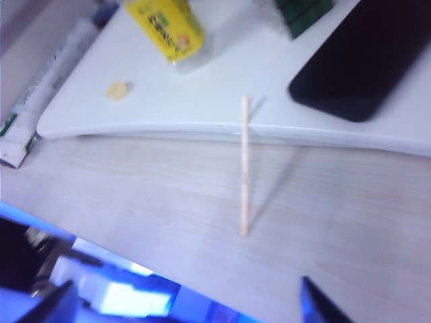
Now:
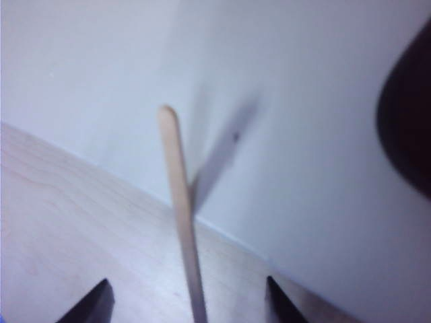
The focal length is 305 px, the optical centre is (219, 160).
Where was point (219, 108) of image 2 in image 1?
[256, 100]
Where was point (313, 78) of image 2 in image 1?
[280, 91]
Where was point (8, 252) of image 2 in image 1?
[106, 212]
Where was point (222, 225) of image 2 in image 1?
[257, 124]
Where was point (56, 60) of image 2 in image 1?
[187, 99]
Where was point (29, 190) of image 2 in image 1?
[128, 177]
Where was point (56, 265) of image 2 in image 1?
[148, 206]
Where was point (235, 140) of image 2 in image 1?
[260, 106]
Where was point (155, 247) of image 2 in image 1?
[213, 180]
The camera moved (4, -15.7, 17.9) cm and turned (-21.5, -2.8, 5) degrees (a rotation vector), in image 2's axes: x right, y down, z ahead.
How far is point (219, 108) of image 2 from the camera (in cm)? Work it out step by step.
In image 1: (256, 100)
Lens distortion: small
With the camera's turn undone = (256, 100) rotated by (21.5, 2.8, -5) degrees = (267, -41)
Shift in y = -41 - 108 = -149 px
Pixels from centre = -41 - 160 = -201 px
Depth = (focal length × move down - pixels from centre × move ahead) / shift = (305 × (-15.7) - (-201) × 17.9) / (-149) = (-4788.5 - (-3597.9)) / (-149) = -1190.6 / (-149) = 8.0 cm
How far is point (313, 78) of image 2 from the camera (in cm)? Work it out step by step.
In image 1: (280, 91)
Lens distortion: small
With the camera's turn undone = (280, 91) rotated by (21.5, 2.8, -5) degrees = (295, -57)
Shift in y = -57 - 78 = -135 px
Pixels from centre = -57 - 160 = -217 px
Depth = (focal length × move down - pixels from centre × move ahead) / shift = (305 × (-15.7) - (-217) × 17.9) / (-135) = (-4788.5 - (-3884.3)) / (-135) = -904.2 / (-135) = 6.7 cm
